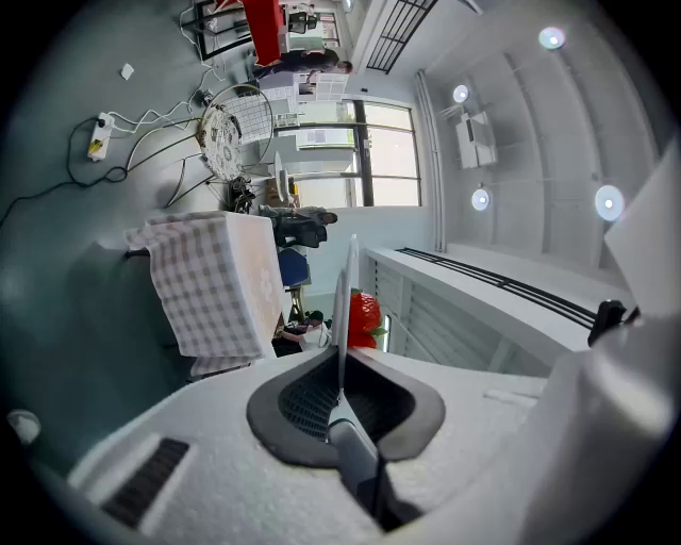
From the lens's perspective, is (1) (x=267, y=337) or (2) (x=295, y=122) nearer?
(1) (x=267, y=337)

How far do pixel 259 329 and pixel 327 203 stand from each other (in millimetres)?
4366

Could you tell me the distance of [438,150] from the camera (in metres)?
3.631

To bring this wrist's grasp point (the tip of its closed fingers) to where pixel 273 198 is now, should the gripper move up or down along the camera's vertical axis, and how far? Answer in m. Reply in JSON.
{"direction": "up", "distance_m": 1.625}

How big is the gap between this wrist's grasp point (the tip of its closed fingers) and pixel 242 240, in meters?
0.635

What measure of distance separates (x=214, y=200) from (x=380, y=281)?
4.127 m

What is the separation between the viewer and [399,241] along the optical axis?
15.491 ft

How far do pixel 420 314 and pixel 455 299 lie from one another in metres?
1.307

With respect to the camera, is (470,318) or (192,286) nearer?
(192,286)

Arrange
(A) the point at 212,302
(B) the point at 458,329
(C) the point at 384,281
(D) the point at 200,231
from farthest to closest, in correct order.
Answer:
(C) the point at 384,281 → (B) the point at 458,329 → (A) the point at 212,302 → (D) the point at 200,231

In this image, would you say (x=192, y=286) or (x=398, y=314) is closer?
(x=192, y=286)

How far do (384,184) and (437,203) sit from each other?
1.740 meters

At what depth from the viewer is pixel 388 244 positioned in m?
4.693

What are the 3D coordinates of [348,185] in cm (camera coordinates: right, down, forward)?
(21.4, -245.5, 437.1)

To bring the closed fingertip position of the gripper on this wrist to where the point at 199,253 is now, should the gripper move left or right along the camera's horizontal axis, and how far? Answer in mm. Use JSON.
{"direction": "left", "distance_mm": 505}

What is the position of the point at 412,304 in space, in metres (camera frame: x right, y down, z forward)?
(1.383, 0.689, 2.930)

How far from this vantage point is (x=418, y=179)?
4.560 m

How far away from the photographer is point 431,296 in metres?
2.365

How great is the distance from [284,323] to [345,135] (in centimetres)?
502.8

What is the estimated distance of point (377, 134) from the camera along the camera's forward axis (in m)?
3.971

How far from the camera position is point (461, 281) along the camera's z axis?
5.298 feet

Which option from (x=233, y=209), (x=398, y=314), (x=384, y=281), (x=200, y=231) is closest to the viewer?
(x=200, y=231)

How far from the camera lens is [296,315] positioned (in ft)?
13.060

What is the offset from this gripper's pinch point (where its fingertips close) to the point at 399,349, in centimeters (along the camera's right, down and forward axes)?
(135.8, 182.4, 329.5)

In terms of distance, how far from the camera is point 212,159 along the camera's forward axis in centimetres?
55.6

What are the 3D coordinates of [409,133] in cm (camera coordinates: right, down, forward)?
(222.7, -446.7, 408.8)

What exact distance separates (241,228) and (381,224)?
4.390m
